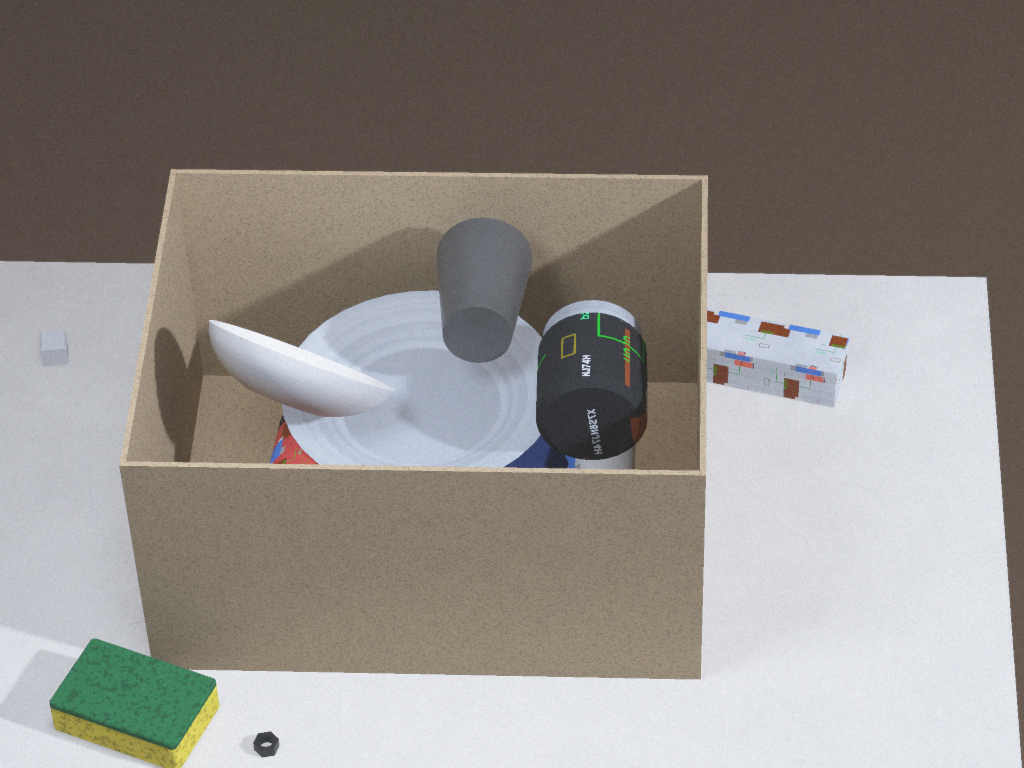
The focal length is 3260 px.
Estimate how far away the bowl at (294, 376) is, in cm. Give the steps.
True size ≈ 12.3 cm
Edge pixels: (212, 346), (375, 407)
Size in the image = √((375 - 212)² + (407 - 346)²) = 174 px
Depth = focal length · true size / size in the image = 3260 · 12.3 / 174 = 230.4 cm
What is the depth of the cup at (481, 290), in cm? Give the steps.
True size ≈ 6.2 cm
Edge pixels: (439, 290), (524, 290)
Size in the image = 524 - 439 = 85 px
Depth = focal length · true size / size in the image = 3260 · 6.2 / 85 = 237.8 cm
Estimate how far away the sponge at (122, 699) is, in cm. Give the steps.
True size ≈ 10.8 cm
Edge pixels: (64, 679), (205, 728)
Size in the image = √((205 - 64)² + (728 - 679)²) = 149 px
Depth = focal length · true size / size in the image = 3260 · 10.8 / 149 = 236.3 cm
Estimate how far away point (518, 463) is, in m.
2.39
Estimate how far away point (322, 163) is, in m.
3.91
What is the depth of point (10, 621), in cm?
242.0
